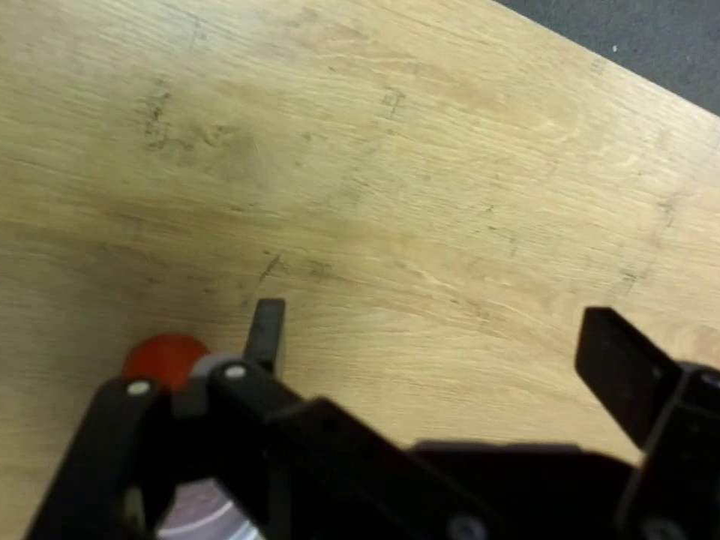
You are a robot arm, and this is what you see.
[request] Please compare the surface at x=700, y=308 and the surface at x=204, y=42 and say which is nearer to the camera.
[reply] the surface at x=204, y=42
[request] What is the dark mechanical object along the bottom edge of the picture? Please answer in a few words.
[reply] A robotic gripper
[request] How far is it from the point seen at x=163, y=361 over to the surface at x=436, y=82, in meters?
[reply] 0.24 m
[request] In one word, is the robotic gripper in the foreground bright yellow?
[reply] Black
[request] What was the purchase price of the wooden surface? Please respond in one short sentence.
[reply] The price of the wooden surface cannot be determined from the photo.
